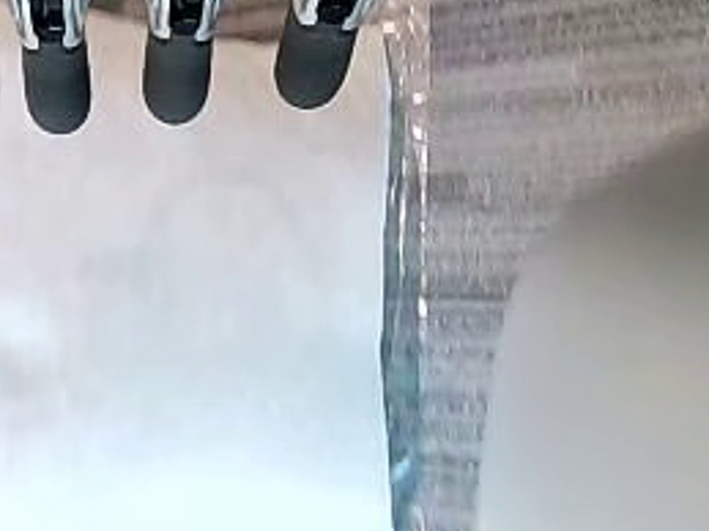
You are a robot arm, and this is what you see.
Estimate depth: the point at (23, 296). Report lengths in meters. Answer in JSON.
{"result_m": 0.389}
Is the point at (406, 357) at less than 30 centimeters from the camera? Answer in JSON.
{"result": false}
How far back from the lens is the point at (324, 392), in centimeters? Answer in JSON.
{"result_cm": 53.5}
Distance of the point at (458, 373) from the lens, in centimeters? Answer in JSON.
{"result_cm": 63.0}
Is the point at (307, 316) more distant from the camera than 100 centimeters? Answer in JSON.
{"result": false}
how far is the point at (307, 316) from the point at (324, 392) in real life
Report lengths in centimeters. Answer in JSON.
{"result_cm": 5.1}
